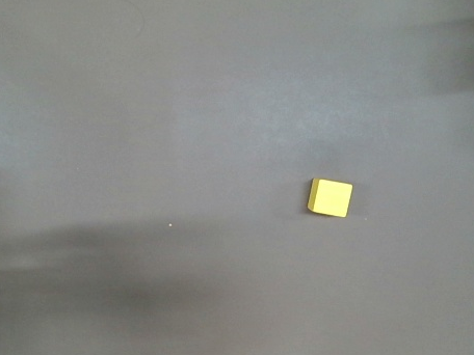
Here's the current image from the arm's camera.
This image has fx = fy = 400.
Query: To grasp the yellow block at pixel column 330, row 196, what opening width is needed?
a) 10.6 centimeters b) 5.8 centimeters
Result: b)
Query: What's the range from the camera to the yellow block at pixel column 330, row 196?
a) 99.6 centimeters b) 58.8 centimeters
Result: b)
